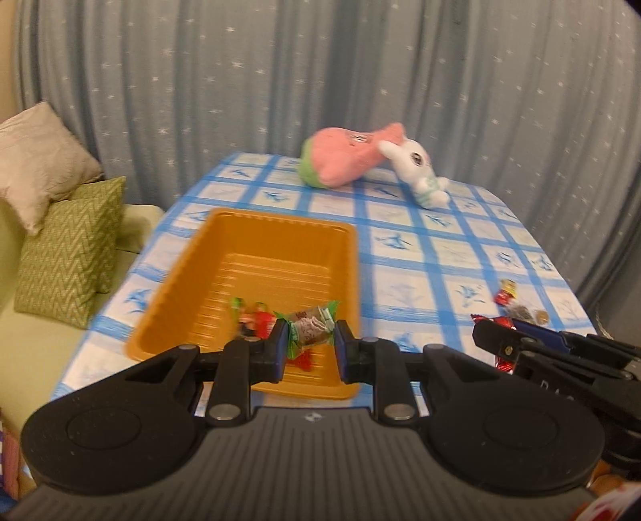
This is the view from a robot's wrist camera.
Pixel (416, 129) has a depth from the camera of 78.5 centimetres.
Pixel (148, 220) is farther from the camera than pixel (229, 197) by 27.4 centimetres.
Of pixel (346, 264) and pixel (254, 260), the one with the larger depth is pixel (254, 260).
